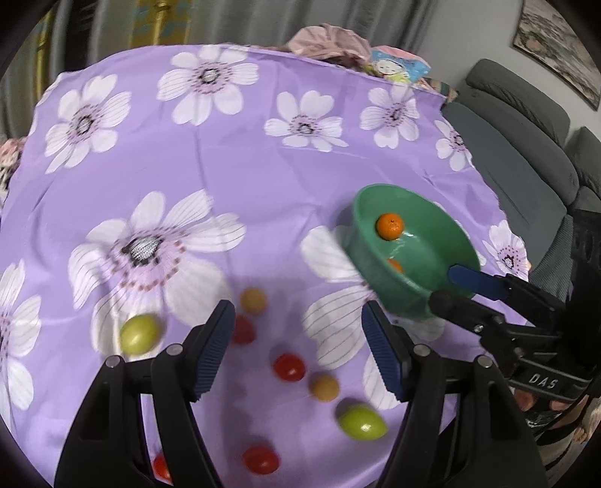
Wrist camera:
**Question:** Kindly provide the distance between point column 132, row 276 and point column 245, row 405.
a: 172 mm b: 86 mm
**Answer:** a

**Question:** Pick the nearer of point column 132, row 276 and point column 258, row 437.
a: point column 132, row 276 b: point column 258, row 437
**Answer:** b

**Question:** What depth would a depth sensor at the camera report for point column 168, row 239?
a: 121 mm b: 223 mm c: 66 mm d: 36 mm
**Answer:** b

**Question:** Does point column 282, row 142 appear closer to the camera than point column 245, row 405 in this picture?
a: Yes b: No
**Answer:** b

